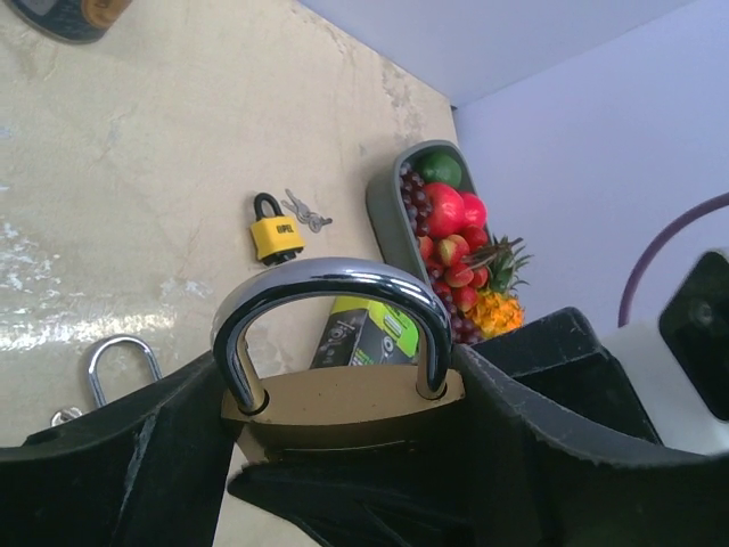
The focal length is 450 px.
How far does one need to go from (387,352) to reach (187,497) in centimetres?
38.4

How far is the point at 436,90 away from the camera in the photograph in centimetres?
85.1

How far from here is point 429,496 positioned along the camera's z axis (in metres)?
0.11

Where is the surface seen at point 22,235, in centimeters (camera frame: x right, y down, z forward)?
(-22.0, -2.6, 27.7)

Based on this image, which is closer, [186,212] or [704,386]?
[704,386]

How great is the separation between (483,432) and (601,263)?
79.5 cm

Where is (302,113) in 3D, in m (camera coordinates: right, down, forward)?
(-0.081, -0.192, 0.519)

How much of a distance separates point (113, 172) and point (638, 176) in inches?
30.83

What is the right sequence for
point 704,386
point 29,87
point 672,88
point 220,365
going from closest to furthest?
point 220,365 → point 704,386 → point 29,87 → point 672,88

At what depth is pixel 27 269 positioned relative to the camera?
27.5 centimetres

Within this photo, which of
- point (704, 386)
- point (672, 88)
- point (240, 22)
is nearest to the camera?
point (704, 386)

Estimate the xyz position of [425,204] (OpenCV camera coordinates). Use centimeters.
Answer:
(7.2, -9.8, 59.9)

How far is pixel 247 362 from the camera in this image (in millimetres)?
106

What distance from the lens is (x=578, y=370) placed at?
0.493 ft

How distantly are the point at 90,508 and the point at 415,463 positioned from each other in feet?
0.26

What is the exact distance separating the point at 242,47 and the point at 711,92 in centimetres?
71.2

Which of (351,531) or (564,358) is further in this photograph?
(564,358)

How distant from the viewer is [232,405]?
118mm

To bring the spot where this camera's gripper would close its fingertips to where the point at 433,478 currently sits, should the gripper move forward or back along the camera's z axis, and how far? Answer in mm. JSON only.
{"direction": "back", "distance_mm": 30}

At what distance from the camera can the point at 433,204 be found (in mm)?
621

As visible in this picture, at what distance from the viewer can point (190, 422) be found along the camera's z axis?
0.10 meters

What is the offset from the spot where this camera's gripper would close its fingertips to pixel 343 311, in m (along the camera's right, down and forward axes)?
(-0.022, 0.013, 0.329)

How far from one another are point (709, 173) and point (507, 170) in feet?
1.08

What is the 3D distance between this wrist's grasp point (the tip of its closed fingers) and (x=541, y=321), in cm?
7.2

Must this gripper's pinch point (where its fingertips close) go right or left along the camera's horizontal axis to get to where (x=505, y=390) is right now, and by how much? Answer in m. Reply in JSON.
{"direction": "right", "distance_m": 0.038}

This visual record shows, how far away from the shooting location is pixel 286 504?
0.393 ft

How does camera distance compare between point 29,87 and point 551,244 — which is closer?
point 29,87
